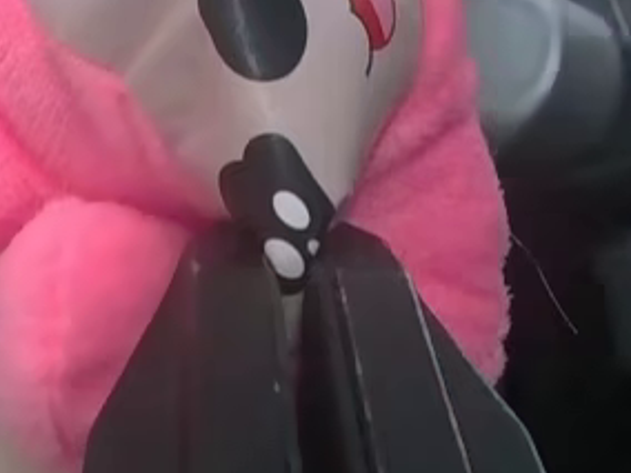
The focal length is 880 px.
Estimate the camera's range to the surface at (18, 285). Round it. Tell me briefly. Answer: Estimated at 4 in.
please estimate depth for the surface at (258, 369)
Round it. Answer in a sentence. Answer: That's 3 in.
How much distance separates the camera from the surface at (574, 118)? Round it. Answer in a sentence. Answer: The surface at (574, 118) sits about 14 in away.
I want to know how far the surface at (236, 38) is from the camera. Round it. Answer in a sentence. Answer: The surface at (236, 38) sits about 3 in away.
